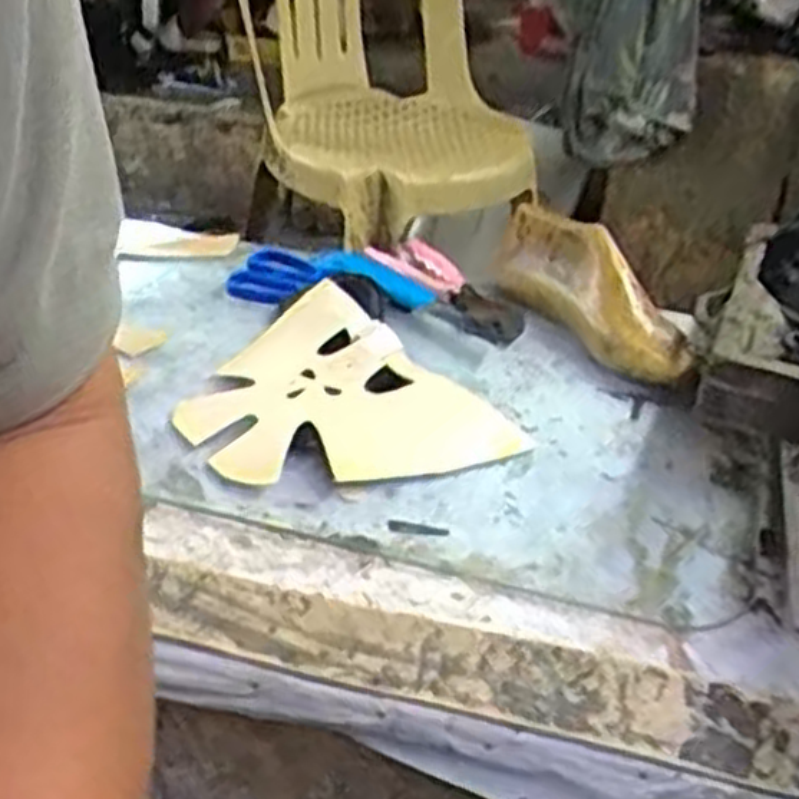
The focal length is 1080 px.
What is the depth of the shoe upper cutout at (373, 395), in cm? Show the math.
Endpoints: (178, 432), (525, 432)
Actual size ≈ 25.1 cm
Apparent size = 525 - 178 = 347 px
Depth = focal length × actual size / apparent size = 1080 × 25.1 / 347 = 78.1 cm
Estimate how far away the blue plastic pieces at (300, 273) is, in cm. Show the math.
Endpoints: (224, 284), (437, 293)
Actual size ≈ 18.9 cm
Apparent size = √((437 - 224)² + (293 - 284)²) = 213 px
Depth = focal length × actual size / apparent size = 1080 × 18.9 / 213 = 95.8 cm
